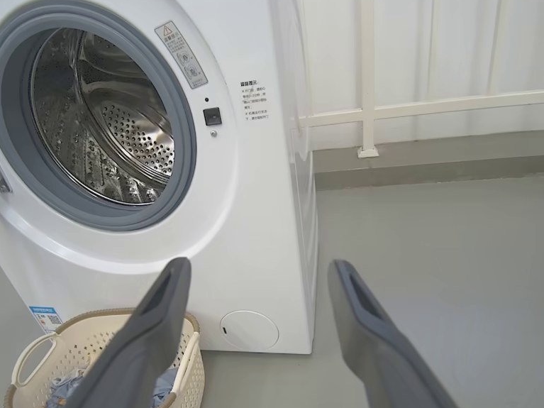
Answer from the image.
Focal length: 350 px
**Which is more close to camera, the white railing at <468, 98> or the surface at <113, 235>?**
surface at <113, 235>

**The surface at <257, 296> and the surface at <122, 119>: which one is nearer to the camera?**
surface at <257, 296>

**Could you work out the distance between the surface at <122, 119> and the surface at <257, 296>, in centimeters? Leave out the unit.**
46.9

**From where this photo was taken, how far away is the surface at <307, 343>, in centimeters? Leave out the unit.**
60.9

